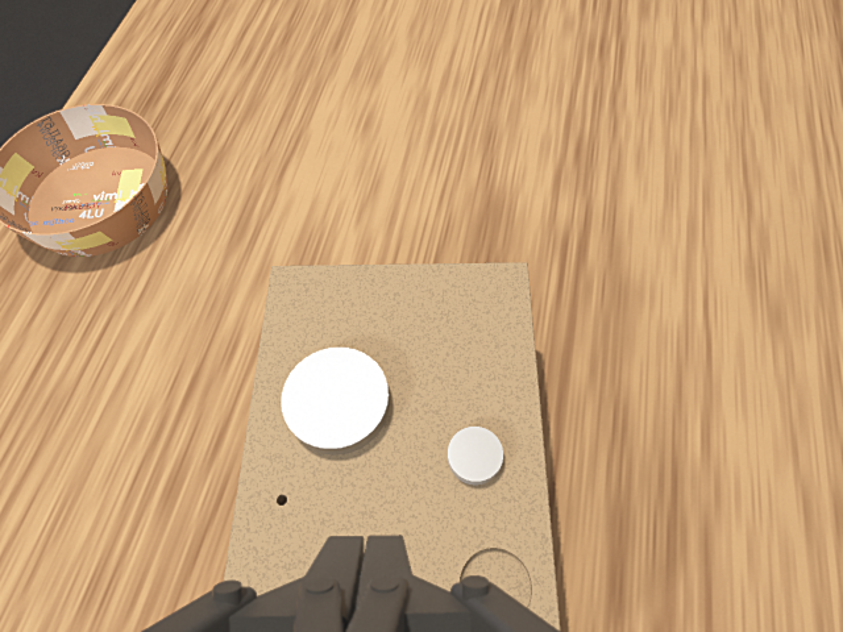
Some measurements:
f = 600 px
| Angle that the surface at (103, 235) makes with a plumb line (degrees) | 12° |
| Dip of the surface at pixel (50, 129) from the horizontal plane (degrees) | 80° |
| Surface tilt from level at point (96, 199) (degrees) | 0° |
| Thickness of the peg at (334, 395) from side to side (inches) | 1.7 inches |
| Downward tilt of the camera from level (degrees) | 62° |
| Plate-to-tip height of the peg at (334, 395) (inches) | 0.4 inches |
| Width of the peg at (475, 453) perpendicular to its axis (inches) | 0.8 inches |
